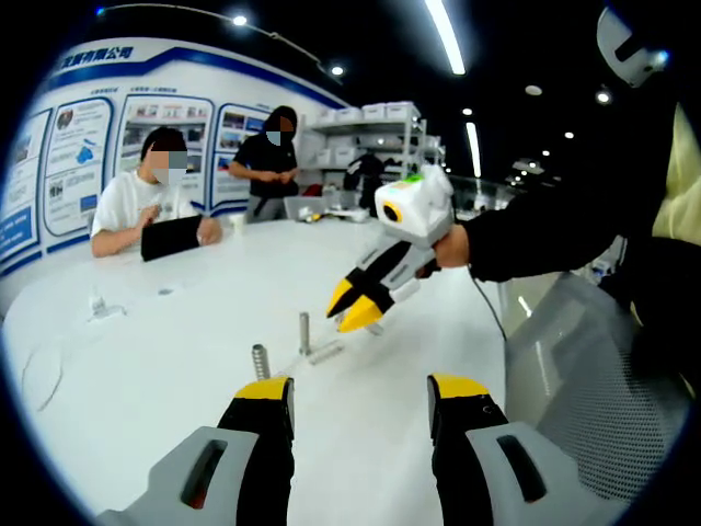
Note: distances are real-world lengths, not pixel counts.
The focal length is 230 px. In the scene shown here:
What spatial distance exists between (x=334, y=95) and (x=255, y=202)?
8.585 ft

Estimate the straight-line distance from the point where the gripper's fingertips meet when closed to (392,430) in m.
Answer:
0.121

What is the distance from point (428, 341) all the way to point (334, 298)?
0.166 meters

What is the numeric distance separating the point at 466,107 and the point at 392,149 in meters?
1.640

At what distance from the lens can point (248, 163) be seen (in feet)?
4.342

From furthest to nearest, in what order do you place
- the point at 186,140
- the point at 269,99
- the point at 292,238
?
the point at 269,99 > the point at 186,140 > the point at 292,238

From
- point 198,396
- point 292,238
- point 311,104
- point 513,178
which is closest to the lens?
point 198,396

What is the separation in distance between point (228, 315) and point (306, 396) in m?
0.209

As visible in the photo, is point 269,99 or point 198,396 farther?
point 269,99

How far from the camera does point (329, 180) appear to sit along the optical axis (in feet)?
10.188

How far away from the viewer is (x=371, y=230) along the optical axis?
4.064ft

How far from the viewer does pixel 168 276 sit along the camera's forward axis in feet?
1.422

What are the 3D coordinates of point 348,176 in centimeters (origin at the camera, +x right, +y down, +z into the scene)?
(-8.8, -103.5, 246.9)

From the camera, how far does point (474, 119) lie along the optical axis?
3.314 m

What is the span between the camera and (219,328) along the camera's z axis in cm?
30.1

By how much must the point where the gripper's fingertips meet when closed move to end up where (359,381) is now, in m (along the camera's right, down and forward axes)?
(0.000, 0.071, 0.130)

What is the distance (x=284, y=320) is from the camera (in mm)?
351

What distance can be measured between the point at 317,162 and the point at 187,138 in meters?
1.768

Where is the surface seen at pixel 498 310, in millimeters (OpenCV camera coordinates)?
(310, 91, 433)

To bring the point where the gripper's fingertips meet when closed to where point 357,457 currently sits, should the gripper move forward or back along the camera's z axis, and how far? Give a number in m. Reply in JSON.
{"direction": "forward", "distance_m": 0.036}

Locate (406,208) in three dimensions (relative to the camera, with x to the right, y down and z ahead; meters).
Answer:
(0.050, -0.060, 0.221)

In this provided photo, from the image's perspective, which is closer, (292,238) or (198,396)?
(198,396)

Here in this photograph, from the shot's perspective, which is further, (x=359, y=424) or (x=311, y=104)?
(x=311, y=104)

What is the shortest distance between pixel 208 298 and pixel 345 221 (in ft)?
3.843

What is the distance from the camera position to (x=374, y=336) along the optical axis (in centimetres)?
33.5

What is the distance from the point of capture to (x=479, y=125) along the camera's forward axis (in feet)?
11.378

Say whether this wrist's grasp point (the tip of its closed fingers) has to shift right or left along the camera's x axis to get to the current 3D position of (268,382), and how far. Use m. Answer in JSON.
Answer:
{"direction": "left", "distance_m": 0.044}
